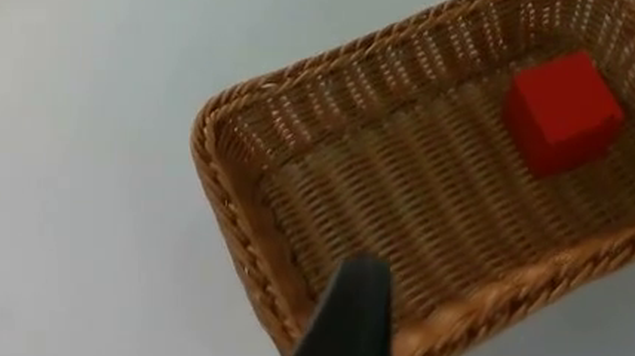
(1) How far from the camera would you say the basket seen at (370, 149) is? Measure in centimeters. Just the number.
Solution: 56.6
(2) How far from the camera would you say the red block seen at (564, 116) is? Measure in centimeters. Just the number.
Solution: 51.9
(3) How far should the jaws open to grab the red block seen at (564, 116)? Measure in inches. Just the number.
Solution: 2.5
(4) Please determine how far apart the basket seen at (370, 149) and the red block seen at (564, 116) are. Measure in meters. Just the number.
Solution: 0.123
